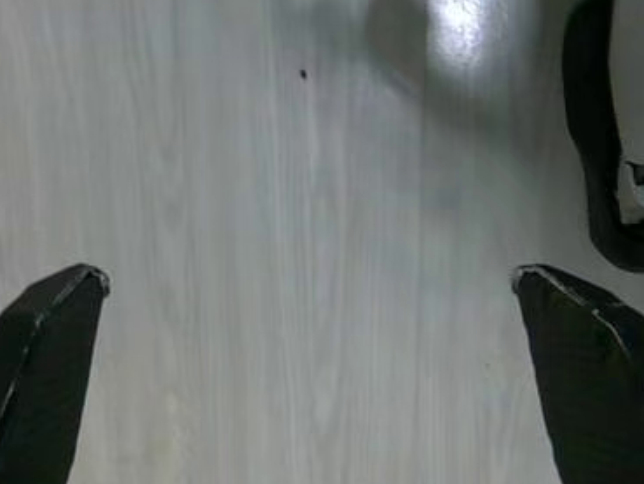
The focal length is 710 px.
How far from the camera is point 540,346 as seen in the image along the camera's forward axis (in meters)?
0.112

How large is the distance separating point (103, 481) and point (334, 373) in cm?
26.3

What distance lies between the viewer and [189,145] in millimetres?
563

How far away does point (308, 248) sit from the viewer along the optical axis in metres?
0.583

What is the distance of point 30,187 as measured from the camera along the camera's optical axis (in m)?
0.590

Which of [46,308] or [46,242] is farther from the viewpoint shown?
[46,242]

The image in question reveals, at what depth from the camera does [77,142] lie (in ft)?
1.874

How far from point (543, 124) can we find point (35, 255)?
43.3 centimetres

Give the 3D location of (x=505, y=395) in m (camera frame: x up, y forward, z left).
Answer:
(-0.123, 0.605, -0.148)

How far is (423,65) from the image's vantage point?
52.7 centimetres

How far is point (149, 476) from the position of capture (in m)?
0.683

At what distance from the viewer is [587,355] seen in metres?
0.096

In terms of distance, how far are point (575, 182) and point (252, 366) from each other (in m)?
0.303

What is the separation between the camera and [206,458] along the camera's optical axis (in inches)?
26.24

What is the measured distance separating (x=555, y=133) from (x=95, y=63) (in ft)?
1.174

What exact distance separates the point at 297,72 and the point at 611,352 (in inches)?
18.62

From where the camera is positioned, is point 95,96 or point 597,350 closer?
point 597,350

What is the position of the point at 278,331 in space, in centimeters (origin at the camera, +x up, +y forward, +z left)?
(-7.4, 61.1, 3.8)

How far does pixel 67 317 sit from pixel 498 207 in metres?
0.490

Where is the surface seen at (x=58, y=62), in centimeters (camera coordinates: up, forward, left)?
(14.5, 55.0, 21.3)

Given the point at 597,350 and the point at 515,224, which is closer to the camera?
the point at 597,350
